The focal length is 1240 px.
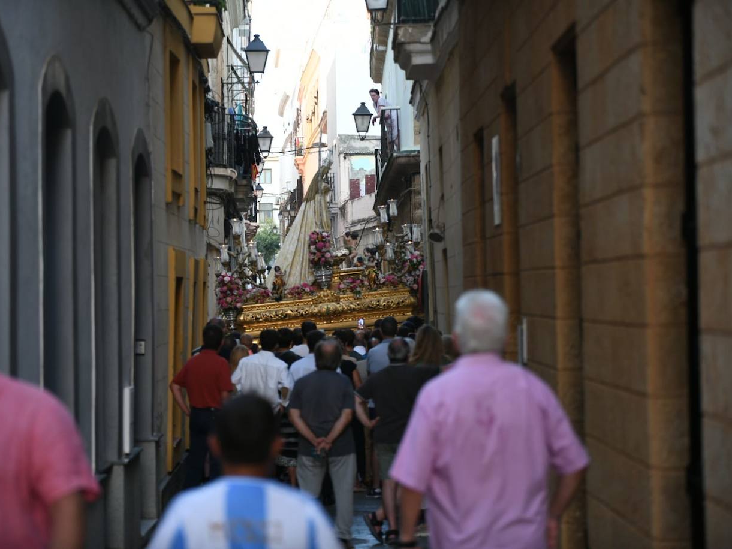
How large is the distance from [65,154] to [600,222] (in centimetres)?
371

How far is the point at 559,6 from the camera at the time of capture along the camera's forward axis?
26.6 ft

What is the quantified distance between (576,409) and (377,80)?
112 ft

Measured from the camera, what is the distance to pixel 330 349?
9.91m

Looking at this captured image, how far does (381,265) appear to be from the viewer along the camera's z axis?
2738 cm

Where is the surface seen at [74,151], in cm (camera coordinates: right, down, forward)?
(-201, -85, 857)

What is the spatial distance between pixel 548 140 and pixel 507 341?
274cm

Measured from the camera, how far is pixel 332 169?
64366mm

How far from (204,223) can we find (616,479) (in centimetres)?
1323

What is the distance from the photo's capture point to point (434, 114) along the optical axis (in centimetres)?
1949

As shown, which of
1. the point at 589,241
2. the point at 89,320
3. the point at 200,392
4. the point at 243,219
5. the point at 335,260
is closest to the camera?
the point at 589,241

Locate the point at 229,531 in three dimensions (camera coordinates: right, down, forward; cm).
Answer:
(-36, 67, 325)

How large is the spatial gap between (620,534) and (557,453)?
206cm

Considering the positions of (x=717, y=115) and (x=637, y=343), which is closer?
(x=717, y=115)

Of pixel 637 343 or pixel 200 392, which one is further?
pixel 200 392

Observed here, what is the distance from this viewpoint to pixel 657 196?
232 inches

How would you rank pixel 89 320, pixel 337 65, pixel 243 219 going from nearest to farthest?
pixel 89 320 < pixel 243 219 < pixel 337 65

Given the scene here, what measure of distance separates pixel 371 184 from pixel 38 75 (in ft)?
169

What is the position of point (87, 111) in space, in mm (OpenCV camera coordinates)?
(-2052, -1198, 9136)

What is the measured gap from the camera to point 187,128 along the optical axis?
1650cm

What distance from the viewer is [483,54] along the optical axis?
39.3ft

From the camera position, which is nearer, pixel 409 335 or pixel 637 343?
pixel 637 343

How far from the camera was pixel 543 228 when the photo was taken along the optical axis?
886 cm
